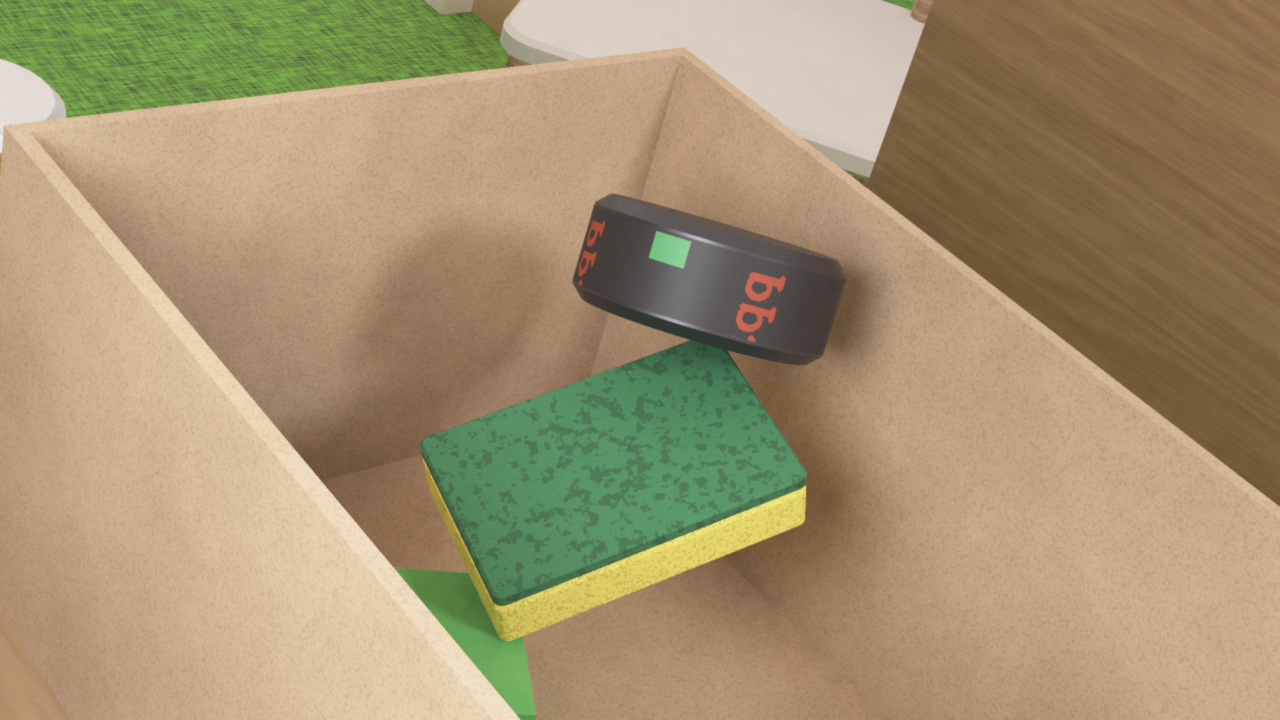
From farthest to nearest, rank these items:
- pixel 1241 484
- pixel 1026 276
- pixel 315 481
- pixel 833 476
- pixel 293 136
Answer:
1. pixel 1026 276
2. pixel 833 476
3. pixel 293 136
4. pixel 1241 484
5. pixel 315 481

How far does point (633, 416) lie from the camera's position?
1.968 feet

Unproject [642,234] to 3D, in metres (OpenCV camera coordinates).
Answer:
(0.001, -0.038, 0.580)

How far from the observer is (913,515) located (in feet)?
2.13

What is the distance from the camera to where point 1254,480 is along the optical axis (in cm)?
102.3

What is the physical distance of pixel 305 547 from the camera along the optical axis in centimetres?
44.9

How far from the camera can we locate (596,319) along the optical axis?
2.484 ft

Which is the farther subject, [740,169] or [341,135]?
[740,169]

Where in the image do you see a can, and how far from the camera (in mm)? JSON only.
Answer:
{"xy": [708, 281], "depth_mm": 573}

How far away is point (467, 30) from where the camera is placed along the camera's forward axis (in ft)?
9.73

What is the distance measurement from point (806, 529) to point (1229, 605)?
0.18 m

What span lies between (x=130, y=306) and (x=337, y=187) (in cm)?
14.1

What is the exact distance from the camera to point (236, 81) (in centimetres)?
264.8

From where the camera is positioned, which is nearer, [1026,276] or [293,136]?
[293,136]

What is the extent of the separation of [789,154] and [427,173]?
0.13 metres

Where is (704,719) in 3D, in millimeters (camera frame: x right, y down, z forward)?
(22, 125, 657)

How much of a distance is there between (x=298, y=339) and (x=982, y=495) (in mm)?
240

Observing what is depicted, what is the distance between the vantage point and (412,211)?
0.66 meters
